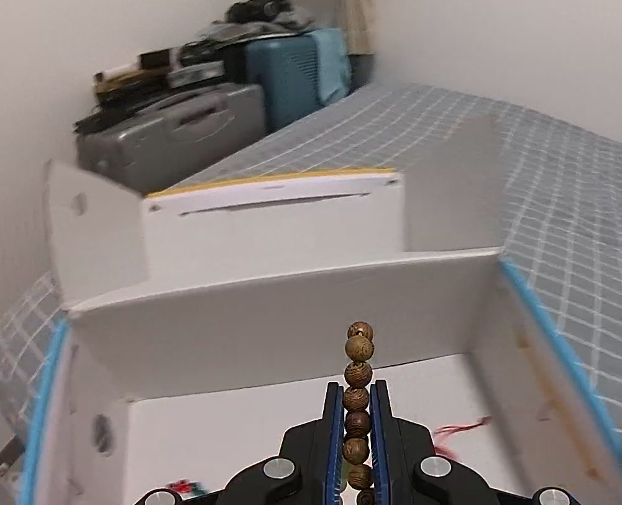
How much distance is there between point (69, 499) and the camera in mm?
168

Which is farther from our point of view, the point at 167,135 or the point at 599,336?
the point at 167,135

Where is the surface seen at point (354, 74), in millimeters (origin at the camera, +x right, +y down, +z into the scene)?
(145, -673, 1322)

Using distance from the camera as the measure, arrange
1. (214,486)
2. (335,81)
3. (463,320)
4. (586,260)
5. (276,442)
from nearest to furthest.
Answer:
(214,486) < (276,442) < (463,320) < (586,260) < (335,81)

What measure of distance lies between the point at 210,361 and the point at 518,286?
241 mm

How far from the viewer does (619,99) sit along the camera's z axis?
2.667 ft

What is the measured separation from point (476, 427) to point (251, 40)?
1.040 metres

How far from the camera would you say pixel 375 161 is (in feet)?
2.560

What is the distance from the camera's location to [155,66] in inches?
32.09

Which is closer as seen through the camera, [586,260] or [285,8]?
[586,260]

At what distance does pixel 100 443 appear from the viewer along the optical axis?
0.236 metres

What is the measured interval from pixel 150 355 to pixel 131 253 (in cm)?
17.3

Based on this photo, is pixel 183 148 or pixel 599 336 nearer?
pixel 599 336

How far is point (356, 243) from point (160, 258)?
0.828 ft

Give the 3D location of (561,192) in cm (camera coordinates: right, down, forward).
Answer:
(52.4, -14.7, 68.3)

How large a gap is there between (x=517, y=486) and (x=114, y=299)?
33.4 cm

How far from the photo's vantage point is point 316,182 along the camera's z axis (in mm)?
484

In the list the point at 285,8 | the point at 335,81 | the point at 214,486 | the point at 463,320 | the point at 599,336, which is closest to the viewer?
the point at 214,486

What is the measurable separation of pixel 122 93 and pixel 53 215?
26.27 inches

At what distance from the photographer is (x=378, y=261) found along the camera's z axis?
257mm

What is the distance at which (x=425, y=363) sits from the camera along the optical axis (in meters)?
0.328

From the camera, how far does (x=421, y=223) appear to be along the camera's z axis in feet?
1.463

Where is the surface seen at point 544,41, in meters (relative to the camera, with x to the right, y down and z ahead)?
(0.675, -0.684, 0.881)
